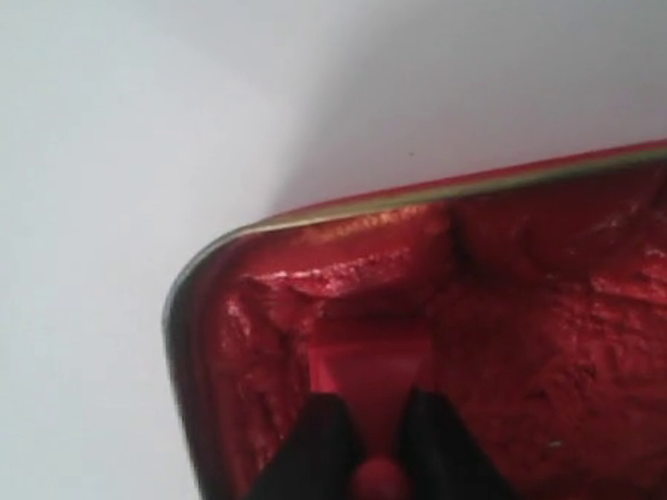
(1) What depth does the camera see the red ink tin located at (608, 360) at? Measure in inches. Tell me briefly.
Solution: Roughly 4.7 inches.
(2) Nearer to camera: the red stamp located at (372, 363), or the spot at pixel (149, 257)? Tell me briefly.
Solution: The red stamp located at (372, 363) is in front.
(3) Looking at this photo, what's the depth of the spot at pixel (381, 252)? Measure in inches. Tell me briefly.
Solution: That's 4.7 inches.
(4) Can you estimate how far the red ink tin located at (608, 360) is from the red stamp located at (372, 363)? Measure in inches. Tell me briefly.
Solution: My estimate is 1.6 inches.
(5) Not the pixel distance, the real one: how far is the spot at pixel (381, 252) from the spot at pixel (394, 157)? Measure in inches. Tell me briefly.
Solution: About 1.1 inches apart.
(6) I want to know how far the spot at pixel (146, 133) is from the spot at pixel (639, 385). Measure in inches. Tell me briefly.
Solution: Best guess: 4.4 inches.
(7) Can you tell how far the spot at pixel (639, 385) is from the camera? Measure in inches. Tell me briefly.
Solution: Close to 4.6 inches.
